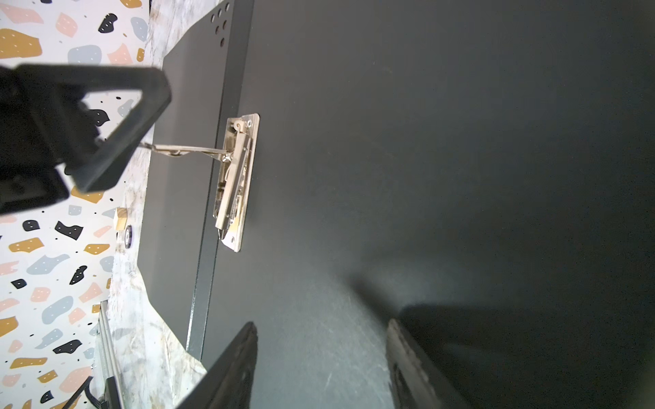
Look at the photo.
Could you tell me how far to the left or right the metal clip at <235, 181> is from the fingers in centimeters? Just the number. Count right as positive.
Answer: -6.5
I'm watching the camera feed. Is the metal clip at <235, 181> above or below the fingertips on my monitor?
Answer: above
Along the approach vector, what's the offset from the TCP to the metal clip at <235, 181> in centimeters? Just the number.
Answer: 10.5
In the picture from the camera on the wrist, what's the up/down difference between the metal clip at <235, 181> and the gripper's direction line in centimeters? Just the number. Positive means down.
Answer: -2.1
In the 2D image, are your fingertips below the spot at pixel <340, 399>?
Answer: no
